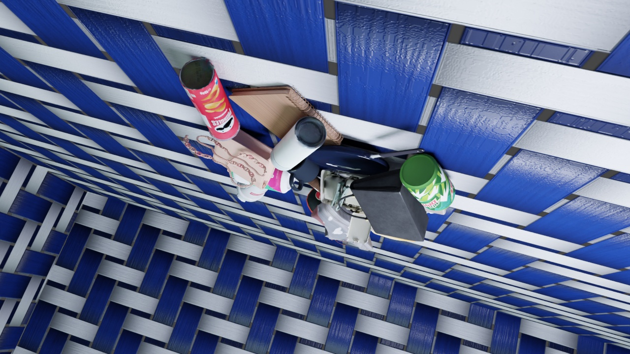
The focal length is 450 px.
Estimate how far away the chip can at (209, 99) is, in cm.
93.0
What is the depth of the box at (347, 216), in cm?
121.6
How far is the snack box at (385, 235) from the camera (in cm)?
139.6
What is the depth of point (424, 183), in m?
0.94
